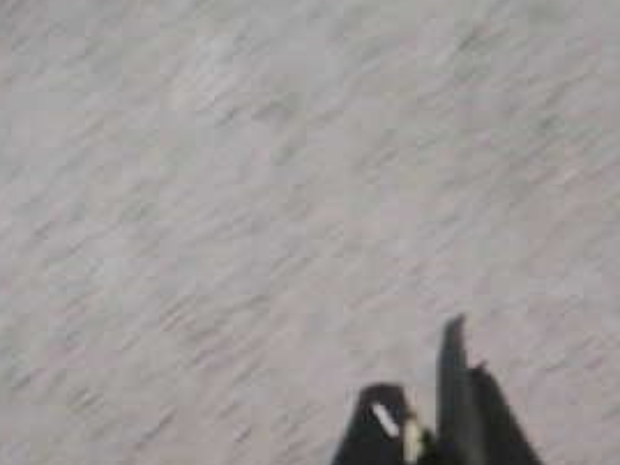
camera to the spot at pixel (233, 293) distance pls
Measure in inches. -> 11.2in
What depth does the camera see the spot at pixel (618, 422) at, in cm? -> 25.5cm
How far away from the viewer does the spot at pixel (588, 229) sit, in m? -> 0.281m
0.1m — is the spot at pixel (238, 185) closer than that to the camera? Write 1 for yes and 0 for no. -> 0
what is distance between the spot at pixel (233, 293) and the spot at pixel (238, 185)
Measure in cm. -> 3.2cm
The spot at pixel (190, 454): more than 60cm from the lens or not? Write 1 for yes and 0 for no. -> 0
